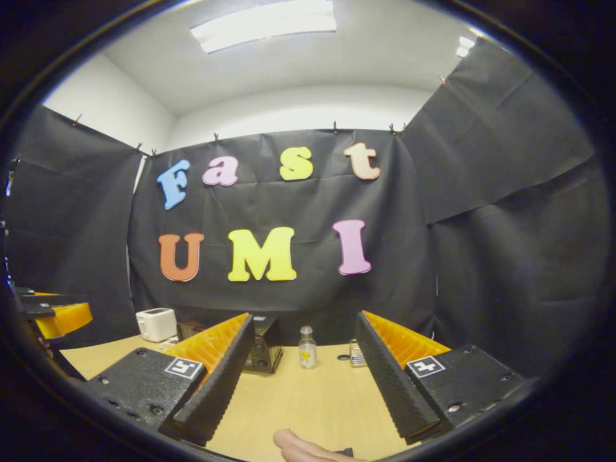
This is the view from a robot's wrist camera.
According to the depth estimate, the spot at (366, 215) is 41.3 in from the camera.
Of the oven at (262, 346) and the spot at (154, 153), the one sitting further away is the spot at (154, 153).
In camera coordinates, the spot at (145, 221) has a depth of 40.9 in.
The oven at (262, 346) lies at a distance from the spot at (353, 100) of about 99.4 in.
